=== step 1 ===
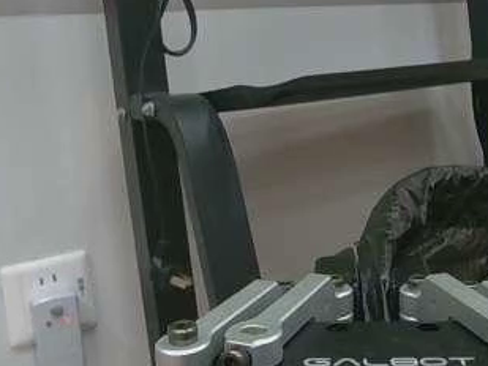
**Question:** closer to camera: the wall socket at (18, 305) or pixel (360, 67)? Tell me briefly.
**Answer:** Going with the wall socket at (18, 305).

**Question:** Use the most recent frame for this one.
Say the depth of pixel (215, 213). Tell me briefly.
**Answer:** Roughly 493 mm from the viewpoint.

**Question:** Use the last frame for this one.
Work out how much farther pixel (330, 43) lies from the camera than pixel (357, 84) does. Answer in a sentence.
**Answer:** It's 351 mm farther away.

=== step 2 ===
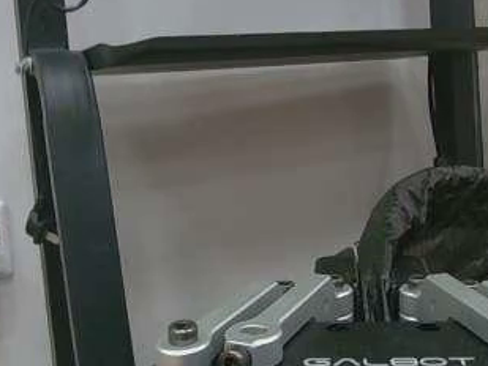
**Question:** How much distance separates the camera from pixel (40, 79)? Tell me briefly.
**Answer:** About 514 mm from the camera.

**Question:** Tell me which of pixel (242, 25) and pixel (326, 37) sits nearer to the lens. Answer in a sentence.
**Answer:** Pixel (326, 37) is closer.

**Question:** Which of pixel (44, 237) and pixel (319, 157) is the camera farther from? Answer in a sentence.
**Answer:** Pixel (319, 157) is further.

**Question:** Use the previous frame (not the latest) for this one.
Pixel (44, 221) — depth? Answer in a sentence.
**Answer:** It's roughly 702 mm from the lens.

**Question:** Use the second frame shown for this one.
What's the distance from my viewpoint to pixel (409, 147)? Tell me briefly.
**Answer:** Estimated at 939 mm.

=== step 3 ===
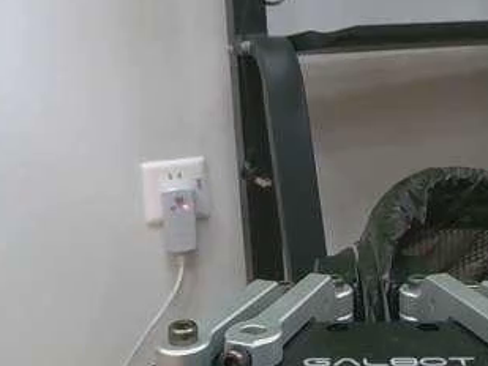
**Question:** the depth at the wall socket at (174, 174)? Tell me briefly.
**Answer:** 874 mm.

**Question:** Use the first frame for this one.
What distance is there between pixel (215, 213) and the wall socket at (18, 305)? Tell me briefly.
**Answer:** Looks like 304 mm.

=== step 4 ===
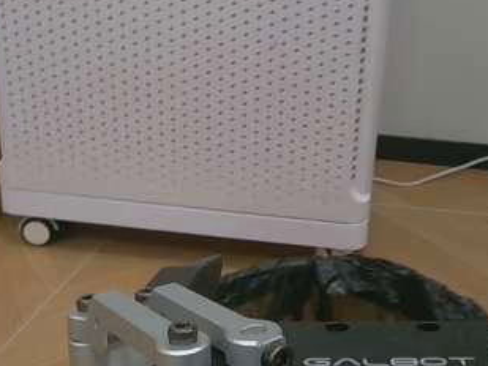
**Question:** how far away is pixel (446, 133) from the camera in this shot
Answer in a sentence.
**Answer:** That's 1338 mm.

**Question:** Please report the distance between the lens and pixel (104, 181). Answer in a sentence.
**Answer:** I'd estimate 965 mm.

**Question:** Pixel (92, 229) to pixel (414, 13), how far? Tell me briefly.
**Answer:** roughly 760 mm

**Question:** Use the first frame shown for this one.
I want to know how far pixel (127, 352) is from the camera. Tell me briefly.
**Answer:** 750 mm or so.

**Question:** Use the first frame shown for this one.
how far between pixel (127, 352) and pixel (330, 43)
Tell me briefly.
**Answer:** ~468 mm

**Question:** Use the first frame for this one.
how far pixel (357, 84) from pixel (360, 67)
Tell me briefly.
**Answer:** About 394 mm.

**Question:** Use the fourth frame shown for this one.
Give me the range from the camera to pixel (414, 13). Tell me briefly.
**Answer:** Maybe 1253 mm.

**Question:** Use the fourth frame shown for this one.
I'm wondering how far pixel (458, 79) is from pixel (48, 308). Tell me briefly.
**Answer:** Looks like 905 mm.

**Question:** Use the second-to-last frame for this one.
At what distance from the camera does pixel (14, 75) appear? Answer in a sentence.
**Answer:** Its depth is about 818 mm.

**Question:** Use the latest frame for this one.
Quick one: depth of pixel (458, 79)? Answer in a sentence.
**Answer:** I'd say 1284 mm.

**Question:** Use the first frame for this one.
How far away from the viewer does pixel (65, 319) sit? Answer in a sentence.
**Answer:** Its depth is about 683 mm.

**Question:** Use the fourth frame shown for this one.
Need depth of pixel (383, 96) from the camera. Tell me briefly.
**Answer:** Maybe 1325 mm.

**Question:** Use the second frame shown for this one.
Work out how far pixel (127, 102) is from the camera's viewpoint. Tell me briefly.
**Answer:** Depth: 776 mm.

